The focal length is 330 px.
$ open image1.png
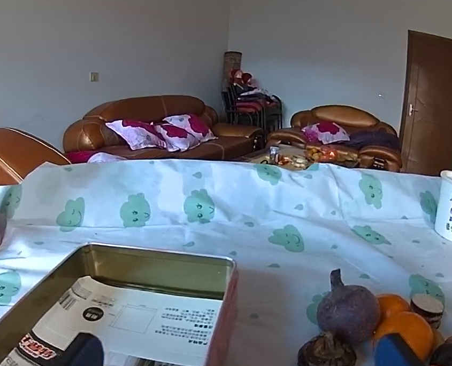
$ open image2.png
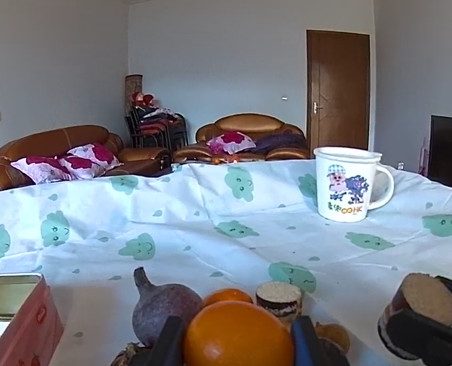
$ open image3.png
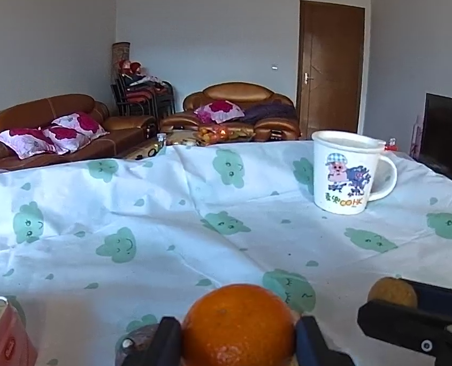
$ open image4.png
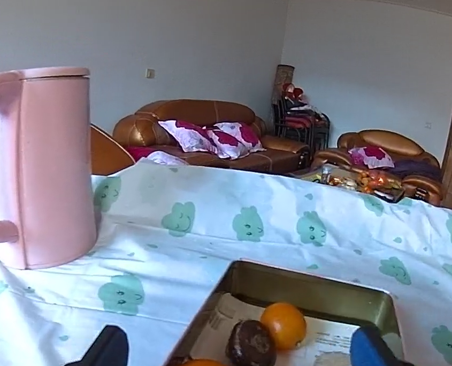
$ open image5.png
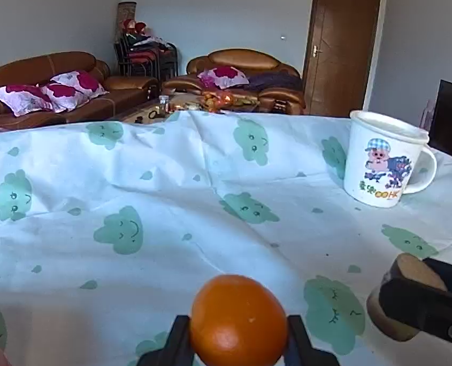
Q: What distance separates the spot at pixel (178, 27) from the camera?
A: 4.07 m
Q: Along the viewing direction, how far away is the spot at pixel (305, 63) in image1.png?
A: 4.29 m
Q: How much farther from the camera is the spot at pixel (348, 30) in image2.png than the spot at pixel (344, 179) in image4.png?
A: 1.70 m
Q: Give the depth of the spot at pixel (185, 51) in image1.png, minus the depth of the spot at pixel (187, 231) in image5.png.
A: 3.58 m
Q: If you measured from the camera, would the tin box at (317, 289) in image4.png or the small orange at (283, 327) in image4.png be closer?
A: the small orange
